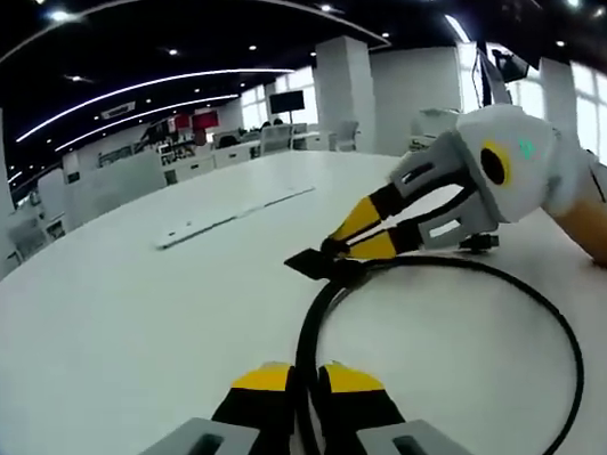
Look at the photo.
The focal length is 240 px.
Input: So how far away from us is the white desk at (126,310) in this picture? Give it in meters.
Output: Approximately 0.176 meters.
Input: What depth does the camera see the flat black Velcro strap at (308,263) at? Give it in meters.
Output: Approximately 0.220 meters.
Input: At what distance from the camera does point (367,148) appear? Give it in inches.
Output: Approximately 158.5 inches.
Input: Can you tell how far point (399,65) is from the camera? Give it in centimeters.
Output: Approximately 374.1 centimeters.
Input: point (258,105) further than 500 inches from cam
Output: No.
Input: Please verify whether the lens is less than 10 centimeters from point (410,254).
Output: No.
